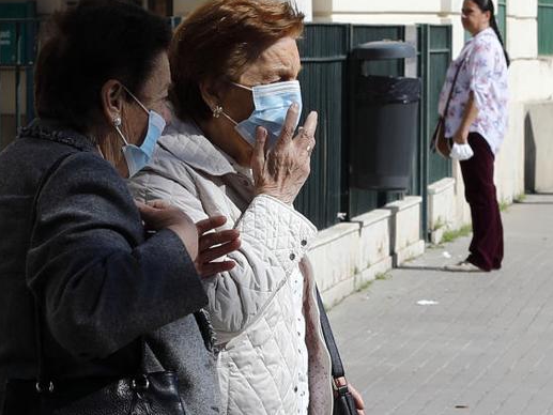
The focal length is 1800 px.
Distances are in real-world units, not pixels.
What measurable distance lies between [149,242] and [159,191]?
548 millimetres

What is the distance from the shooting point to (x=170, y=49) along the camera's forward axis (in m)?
3.53

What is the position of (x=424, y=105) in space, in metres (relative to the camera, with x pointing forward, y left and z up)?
(13.36, -1.10, 0.76)

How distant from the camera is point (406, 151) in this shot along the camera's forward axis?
11.9 meters

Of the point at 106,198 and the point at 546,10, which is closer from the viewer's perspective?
the point at 106,198

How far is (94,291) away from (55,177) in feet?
0.75

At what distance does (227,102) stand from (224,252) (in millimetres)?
572

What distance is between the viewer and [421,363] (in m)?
8.83

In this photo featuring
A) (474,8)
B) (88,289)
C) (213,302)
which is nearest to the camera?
(88,289)

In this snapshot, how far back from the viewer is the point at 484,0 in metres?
11.7

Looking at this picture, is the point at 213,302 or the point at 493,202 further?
the point at 493,202

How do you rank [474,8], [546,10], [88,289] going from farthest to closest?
[546,10] → [474,8] → [88,289]

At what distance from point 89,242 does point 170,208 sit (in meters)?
0.35

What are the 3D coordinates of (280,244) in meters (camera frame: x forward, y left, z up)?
(3.50, -0.01, -0.07)

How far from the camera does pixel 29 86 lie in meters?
8.92

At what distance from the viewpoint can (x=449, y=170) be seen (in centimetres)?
1491

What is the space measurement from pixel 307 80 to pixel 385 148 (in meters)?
1.45

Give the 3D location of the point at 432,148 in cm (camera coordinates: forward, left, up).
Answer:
(1328, -116, 44)

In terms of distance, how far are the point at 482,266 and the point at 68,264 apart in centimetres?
943

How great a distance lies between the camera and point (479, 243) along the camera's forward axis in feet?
39.4

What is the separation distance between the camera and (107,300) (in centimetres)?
284

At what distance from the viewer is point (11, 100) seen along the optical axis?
508 inches

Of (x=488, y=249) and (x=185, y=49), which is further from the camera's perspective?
(x=488, y=249)
